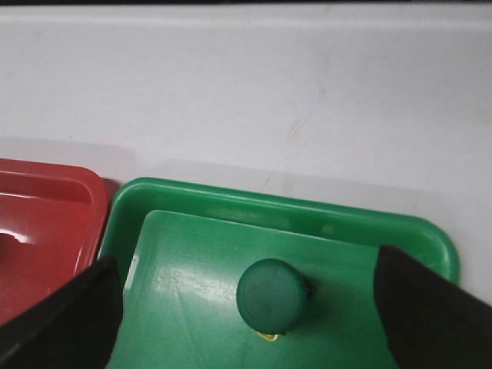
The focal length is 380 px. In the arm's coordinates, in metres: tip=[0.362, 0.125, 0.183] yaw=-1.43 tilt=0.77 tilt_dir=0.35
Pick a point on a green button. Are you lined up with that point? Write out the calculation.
Green button: at (272, 294)
Spot straight below the gripper: (288, 300)
Offset right in the image ≈ -0.008 m
Offset up in the image ≈ 0.004 m
Image right, in the arm's axes = (cos(yaw), sin(yaw)) = (cos(-1.43), sin(-1.43)) = (0.140, -0.990)
Image up, in the arm's axes = (-sin(yaw), cos(yaw)) = (0.990, 0.140)
Move = offset right × image right + offset up × image up = -0.008 × (0.140, -0.990) + 0.004 × (0.990, 0.140) = (0.003, 0.008) m
Target = tip + move = (0.362, 0.125) + (0.003, 0.008) = (0.365, 0.133) m
Distance to move = √(0.003² + 0.008²) = 0.009 m
Lined up (within 0.02 m)? 0.009 < 0.02, so yes
